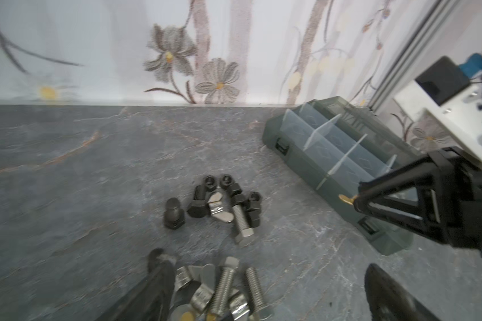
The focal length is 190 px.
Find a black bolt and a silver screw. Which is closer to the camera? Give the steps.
Black bolt: at (198, 210), depth: about 24.3 cm
Silver screw: at (219, 305), depth: about 18.8 cm
Depths: 18.8 < 24.3
Closer to the camera: silver screw
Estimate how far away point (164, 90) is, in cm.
39.6
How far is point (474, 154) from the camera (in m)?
0.153
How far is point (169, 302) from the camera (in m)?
0.089
